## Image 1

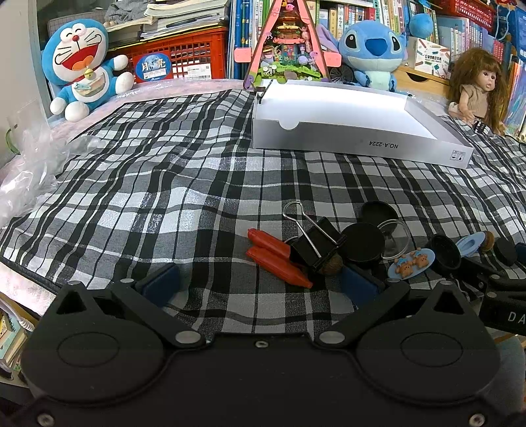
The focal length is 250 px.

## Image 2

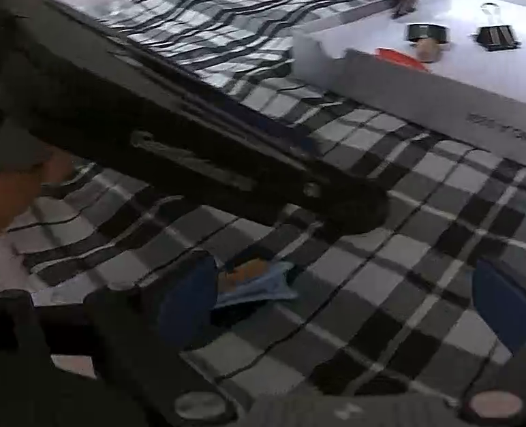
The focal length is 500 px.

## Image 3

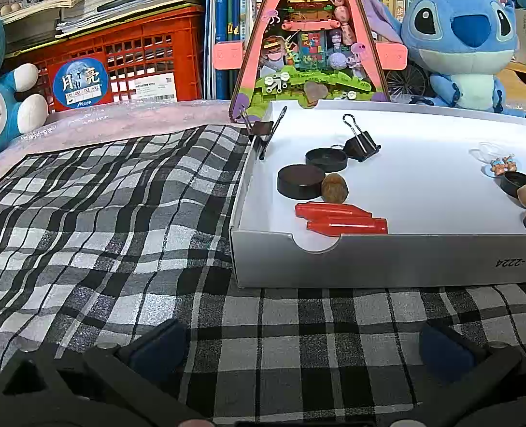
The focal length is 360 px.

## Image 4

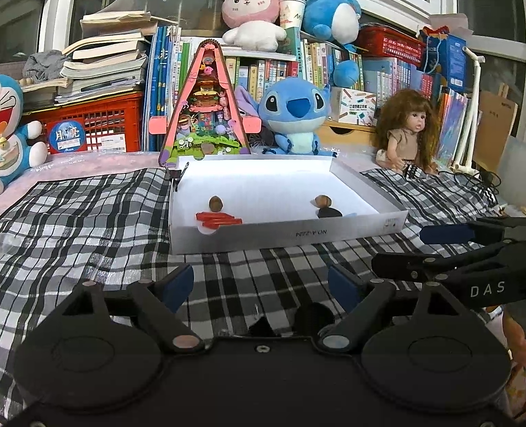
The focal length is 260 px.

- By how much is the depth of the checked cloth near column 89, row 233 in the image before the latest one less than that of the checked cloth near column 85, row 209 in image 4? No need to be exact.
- 7 centimetres.
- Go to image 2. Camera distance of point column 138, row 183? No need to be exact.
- About 25 centimetres.
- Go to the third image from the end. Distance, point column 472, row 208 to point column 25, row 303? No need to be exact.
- About 19 centimetres.
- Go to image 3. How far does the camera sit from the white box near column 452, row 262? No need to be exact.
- About 15 centimetres.
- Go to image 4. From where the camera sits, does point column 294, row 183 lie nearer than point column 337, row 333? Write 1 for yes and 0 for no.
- 0
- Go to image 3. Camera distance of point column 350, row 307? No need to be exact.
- About 16 centimetres.
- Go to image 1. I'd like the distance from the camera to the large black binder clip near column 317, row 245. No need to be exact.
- About 14 centimetres.
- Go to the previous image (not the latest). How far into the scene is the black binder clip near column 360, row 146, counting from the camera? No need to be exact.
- About 28 centimetres.
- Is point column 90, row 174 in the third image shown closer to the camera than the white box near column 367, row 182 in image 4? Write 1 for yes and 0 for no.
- 1
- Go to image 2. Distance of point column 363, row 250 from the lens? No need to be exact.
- About 20 centimetres.
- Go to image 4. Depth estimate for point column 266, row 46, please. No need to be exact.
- About 53 centimetres.
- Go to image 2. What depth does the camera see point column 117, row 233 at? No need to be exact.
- About 22 centimetres.
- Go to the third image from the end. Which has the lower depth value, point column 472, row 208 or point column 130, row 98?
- Point column 130, row 98.
